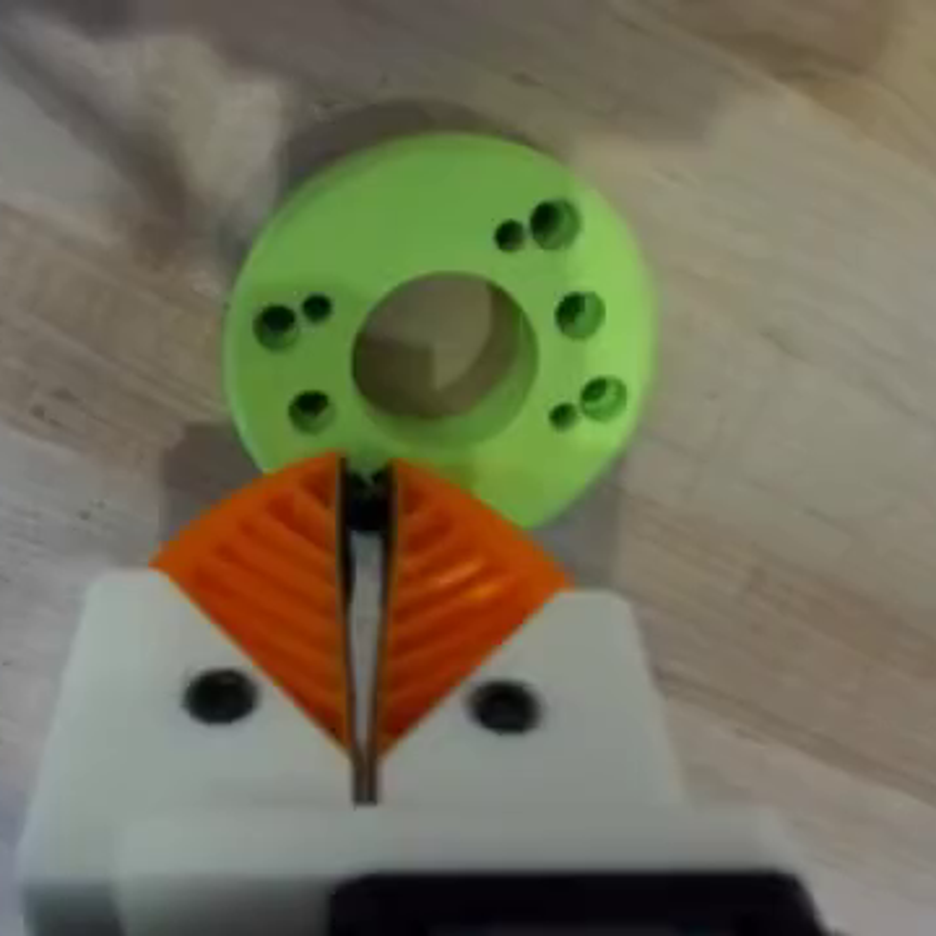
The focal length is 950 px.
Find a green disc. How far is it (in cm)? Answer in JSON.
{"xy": [448, 204], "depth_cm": 18.5}
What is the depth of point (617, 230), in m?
0.19
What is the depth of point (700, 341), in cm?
21.9
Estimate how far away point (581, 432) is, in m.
0.20
